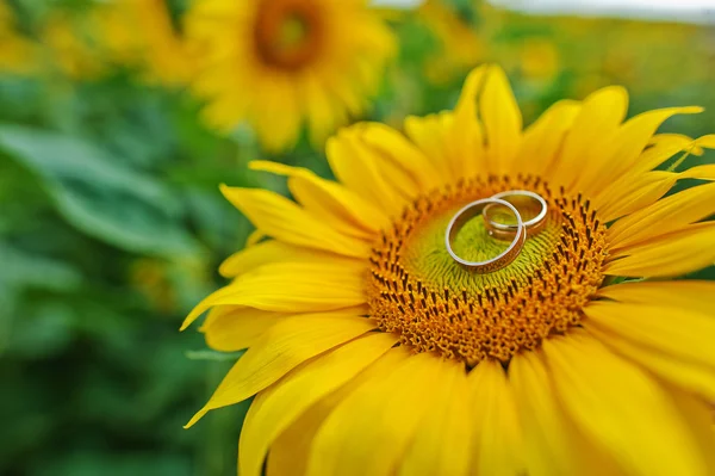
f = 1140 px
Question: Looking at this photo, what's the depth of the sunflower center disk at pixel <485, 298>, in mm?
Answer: 299 mm

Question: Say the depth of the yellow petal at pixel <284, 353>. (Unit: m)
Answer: 0.283 m

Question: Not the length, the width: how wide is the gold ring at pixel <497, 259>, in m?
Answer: 0.021 m

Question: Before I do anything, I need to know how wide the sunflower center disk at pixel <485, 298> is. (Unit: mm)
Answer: 64 mm

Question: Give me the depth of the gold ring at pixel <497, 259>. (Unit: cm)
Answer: 30.4 cm

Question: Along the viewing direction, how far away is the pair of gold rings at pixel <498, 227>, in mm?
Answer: 323 mm

